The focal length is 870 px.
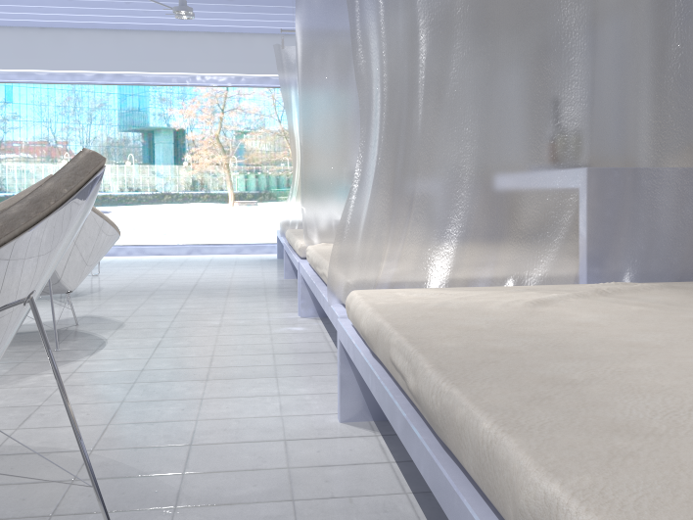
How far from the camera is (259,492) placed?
1988 millimetres

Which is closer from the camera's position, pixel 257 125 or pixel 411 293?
pixel 411 293

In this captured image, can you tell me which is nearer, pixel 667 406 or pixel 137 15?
pixel 667 406

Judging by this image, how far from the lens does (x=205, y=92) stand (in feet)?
37.1

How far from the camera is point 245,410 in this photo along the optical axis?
2.73 m

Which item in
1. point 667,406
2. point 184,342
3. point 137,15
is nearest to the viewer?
point 667,406

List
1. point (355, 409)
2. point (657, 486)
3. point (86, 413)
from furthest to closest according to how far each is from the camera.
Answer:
point (86, 413)
point (355, 409)
point (657, 486)

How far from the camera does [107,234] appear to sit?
164 inches

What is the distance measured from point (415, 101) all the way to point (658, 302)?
3.16ft

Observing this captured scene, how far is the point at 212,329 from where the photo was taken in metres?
4.38

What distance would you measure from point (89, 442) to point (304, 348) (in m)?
1.49

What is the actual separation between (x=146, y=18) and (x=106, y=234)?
556 centimetres

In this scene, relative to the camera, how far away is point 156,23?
9.10 meters

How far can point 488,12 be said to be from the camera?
8.41 ft

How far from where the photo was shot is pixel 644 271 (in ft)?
8.84

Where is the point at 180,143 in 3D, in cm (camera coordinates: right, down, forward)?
(-214, -151, 1133)

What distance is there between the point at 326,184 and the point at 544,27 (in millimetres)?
2320

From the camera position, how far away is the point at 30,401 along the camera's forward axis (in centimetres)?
290

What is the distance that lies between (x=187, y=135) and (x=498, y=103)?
30.0 ft

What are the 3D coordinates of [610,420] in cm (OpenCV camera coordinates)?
(31, 19, 101)

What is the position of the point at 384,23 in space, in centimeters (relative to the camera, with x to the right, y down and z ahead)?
(11, -69, 251)

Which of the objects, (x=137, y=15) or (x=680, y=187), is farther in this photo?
(x=137, y=15)

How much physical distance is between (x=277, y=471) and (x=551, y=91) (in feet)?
4.57
